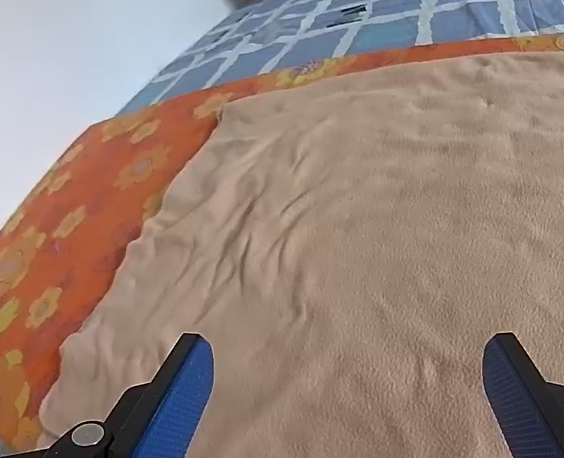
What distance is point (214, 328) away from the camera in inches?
13.95

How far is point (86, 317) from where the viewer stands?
458 mm

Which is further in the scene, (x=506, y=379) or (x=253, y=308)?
(x=253, y=308)

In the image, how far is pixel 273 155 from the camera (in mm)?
498

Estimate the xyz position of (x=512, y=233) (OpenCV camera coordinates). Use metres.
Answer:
(0.162, 0.004, 0.302)

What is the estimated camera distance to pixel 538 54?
45.1cm

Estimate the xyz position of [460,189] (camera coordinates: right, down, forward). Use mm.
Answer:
(142, -32, 352)

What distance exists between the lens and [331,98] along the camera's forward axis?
53.8cm

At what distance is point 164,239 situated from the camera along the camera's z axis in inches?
18.57

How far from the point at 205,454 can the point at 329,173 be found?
27.2 centimetres

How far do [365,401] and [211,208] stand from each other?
0.890 feet

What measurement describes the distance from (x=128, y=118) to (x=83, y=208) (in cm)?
29.4

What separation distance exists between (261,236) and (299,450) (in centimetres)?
19.7

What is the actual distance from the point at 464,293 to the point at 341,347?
0.088m

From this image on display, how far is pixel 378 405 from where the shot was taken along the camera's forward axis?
0.836ft

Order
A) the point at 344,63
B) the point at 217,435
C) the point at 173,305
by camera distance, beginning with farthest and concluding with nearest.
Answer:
the point at 344,63, the point at 173,305, the point at 217,435

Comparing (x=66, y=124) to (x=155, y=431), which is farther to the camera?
(x=66, y=124)

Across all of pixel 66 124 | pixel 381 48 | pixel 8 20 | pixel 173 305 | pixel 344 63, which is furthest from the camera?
pixel 66 124

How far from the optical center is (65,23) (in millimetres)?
925

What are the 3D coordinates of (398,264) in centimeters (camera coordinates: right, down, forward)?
(8.3, 2.6, 32.7)

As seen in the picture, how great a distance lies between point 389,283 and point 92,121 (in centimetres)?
92.2

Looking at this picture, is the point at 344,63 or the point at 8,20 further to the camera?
the point at 8,20

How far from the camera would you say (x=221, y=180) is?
1.646 feet
